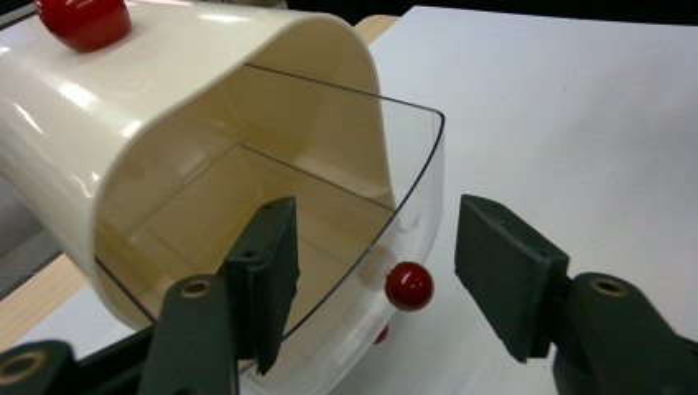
Out of the surface at (335, 96) and the surface at (596, 86), which one is the farther away? Tell me briefly. Answer: The surface at (596, 86), I'd say.
Which of the surface at (456, 142) and the surface at (279, 114) is the camera farther from? Tell me briefly. Answer: I'd go with the surface at (456, 142).
Measured from the camera, is the surface at (614, 239) farther than the surface at (486, 247)? Answer: yes
Camera-to-surface at (22, 323) range? Tell me briefly. Answer: About 34.0 cm.
how far apart the surface at (596, 86) and the surface at (22, 323)
Tell me briefly. Answer: Around 62.5 cm.
